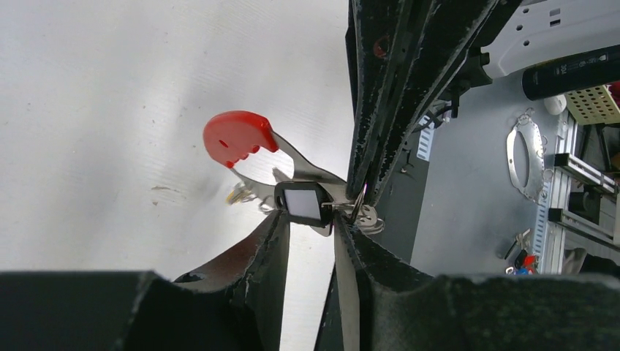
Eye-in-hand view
Please tell me the depth of the spot at pixel (496, 260) as seen from the camera. Use cm. Return JSON. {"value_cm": 59.2}
Estimate the camera's range to the spot at pixel (365, 134). Use cm. Return JSON. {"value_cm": 10.6}
Could you estimate how far the spot at pixel (164, 36) is from the camera in cm? Return JSON. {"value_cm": 33.9}
Which is further into the scene, the spot at pixel (496, 227) or the spot at pixel (145, 61)? Return JSON. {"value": "spot at pixel (496, 227)"}
What depth would a depth sensor at the camera report for the spot at pixel (216, 216) in cm? Return JSON. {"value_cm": 35.8}
If I'm looking through this camera, how far away is the spot at pixel (286, 23) in cm? Return JSON. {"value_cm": 40.7}
Next, the distance between the spot at pixel (496, 260) and the spot at pixel (164, 36). Use cm. Return JSON. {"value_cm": 64.2}
